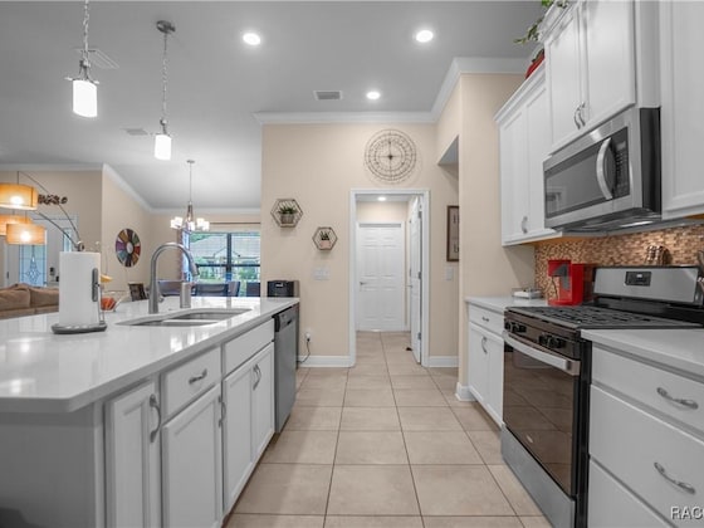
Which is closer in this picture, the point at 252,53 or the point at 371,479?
the point at 371,479

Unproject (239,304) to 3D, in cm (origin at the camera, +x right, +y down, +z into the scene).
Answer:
(-76, 28, 247)

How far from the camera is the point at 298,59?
314cm

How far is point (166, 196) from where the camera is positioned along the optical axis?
27.0 ft

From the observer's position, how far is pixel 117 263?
24.1ft

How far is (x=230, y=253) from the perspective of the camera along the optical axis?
9262mm

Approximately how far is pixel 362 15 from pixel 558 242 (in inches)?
85.8

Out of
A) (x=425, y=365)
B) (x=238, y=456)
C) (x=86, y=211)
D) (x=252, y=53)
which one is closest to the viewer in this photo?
(x=238, y=456)

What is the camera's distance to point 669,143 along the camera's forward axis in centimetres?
135

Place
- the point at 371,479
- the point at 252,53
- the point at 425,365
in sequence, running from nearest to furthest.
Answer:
the point at 371,479, the point at 252,53, the point at 425,365

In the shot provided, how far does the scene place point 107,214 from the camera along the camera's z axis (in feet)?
22.8

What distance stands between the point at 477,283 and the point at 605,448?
1.82 m

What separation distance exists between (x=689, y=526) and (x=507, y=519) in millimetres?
817

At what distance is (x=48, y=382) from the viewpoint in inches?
29.0

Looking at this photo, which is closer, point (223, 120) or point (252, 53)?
point (252, 53)

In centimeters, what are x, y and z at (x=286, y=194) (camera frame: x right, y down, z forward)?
(-76, -81, 416)

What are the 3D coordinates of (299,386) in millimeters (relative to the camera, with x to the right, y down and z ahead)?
(-492, 1165, 3422)

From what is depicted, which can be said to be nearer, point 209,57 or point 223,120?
point 209,57

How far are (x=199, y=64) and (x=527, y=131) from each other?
112 inches

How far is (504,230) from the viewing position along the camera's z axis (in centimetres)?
292

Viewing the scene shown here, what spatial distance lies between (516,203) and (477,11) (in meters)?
1.39

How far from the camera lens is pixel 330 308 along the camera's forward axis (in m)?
4.12

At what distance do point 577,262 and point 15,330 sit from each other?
297 cm
